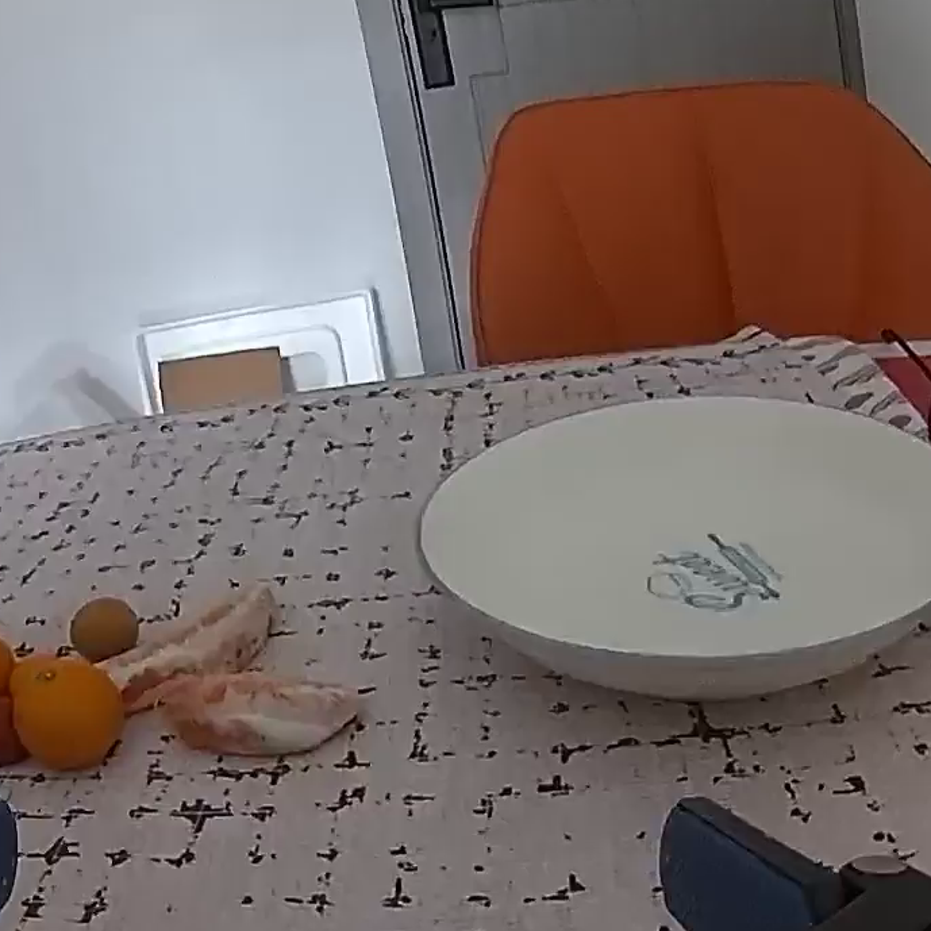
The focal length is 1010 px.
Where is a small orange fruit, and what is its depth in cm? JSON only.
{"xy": [68, 708], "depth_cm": 32.6}
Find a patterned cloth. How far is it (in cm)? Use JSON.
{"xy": [427, 897], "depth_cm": 25.4}
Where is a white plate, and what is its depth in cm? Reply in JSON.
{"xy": [712, 543], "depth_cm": 37.7}
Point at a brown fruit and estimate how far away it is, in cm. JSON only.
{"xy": [104, 628], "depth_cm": 39.4}
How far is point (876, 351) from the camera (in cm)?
52.9
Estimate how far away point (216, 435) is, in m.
0.61
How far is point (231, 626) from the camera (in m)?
0.37
